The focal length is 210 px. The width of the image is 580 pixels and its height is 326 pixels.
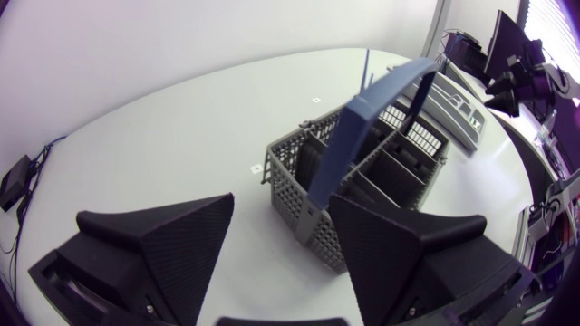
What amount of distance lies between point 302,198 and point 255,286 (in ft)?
0.430

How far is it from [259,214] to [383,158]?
180mm

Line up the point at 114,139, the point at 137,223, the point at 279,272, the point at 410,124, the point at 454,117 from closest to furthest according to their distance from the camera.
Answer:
the point at 137,223
the point at 279,272
the point at 410,124
the point at 114,139
the point at 454,117

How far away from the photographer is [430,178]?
0.187m

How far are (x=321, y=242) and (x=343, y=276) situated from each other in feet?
0.238

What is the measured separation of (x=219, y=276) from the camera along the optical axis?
21.1 cm

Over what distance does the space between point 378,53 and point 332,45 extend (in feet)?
0.708

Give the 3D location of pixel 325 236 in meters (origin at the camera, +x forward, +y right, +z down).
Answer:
(0.187, 0.044, 0.088)

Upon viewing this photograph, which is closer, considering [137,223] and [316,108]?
[137,223]

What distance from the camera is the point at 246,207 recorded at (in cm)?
28.0

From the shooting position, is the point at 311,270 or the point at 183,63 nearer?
the point at 311,270

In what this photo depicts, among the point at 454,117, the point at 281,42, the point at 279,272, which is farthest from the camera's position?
the point at 281,42

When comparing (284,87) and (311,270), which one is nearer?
(311,270)

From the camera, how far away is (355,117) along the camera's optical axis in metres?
0.106

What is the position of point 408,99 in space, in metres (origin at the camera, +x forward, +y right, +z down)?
(0.510, 0.372, -0.143)

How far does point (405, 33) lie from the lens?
2.983 feet

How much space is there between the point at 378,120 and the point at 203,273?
0.883 feet

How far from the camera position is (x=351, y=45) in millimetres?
787

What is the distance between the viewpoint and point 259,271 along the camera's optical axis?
0.723 ft

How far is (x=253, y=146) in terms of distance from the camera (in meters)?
0.360

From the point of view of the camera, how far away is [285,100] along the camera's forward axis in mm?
461

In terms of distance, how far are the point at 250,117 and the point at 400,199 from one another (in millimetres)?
314

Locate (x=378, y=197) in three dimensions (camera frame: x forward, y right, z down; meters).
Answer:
(0.194, 0.101, 0.052)
